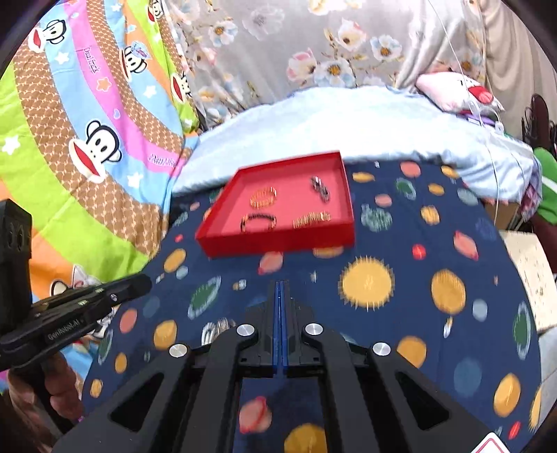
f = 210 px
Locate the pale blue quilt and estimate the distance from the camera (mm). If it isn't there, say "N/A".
(x=348, y=115), 692 millimeters
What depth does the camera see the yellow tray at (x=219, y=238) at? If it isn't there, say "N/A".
N/A
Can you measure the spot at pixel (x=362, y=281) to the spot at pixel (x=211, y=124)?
Around 1322 millimeters.
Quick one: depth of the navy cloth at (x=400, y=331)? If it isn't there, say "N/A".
It's about 188 millimeters away.
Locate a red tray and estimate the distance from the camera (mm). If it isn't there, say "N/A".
(x=279, y=246), 313 millimeters
